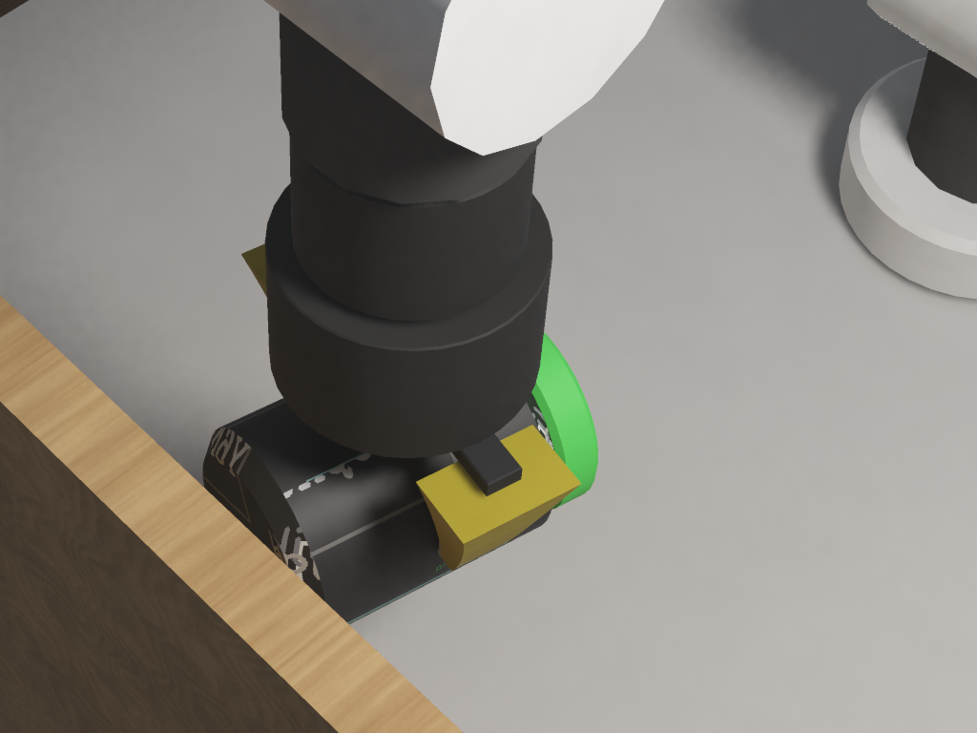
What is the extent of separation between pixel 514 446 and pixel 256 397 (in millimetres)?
270

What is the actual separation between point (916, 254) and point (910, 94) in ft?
0.249

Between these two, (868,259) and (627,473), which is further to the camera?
(868,259)

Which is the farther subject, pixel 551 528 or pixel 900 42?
pixel 900 42

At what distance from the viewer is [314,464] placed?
0.614 meters

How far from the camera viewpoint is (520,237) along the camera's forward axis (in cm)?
55.8

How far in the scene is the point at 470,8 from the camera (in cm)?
44.2

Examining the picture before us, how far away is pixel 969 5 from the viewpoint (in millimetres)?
788

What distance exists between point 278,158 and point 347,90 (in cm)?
43.4

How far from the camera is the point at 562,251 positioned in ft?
2.946

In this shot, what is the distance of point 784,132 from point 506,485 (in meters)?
0.392

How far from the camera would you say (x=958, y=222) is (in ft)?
2.835

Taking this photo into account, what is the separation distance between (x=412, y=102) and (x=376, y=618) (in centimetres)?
36.3

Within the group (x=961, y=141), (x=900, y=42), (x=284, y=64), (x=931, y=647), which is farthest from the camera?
(x=900, y=42)

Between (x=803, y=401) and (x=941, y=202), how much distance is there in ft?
0.325

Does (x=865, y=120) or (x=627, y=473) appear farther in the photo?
(x=865, y=120)

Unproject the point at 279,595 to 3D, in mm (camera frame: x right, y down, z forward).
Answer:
(-49, 53, 503)

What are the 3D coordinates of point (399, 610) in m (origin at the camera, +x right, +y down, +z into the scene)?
(-0.033, 0.090, 0.797)

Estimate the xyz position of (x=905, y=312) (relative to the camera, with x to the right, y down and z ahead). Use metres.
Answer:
(0.170, -0.022, 0.881)

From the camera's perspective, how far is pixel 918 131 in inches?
34.34

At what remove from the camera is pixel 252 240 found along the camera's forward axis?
899 millimetres

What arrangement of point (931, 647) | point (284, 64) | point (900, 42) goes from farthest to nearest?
point (900, 42) → point (931, 647) → point (284, 64)

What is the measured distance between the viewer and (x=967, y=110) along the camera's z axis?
2.738ft
